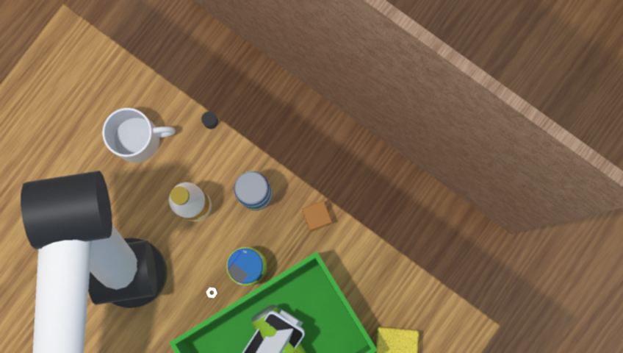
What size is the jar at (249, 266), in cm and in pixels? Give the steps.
Physical span: about 7.0 cm
Edges: (226, 266), (266, 266)
Span in pixels = 266 - 226 = 40 px
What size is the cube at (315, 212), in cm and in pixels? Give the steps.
Physical span: about 4.4 cm
Edges: (312, 204), (321, 227)
Span in pixels = sqrt((321 - 312)^2 + (227 - 204)^2) = 25 px
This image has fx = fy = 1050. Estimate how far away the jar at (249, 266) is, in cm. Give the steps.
Depth = focal length * physical span / span in pixels = 1050 * 7.0 / 40 = 183.8 cm
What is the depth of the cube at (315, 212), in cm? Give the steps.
Depth = focal length * physical span / span in pixels = 1050 * 4.4 / 25 = 184.8 cm
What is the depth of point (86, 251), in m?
1.488
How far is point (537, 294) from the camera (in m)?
2.684
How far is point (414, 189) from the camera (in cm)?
271.3
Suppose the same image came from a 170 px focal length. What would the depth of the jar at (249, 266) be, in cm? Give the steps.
Depth = focal length * physical span / span in pixels = 170 * 7.0 / 40 = 29.8 cm
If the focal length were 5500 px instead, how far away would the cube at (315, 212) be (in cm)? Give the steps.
Depth = focal length * physical span / span in pixels = 5500 * 4.4 / 25 = 968.0 cm
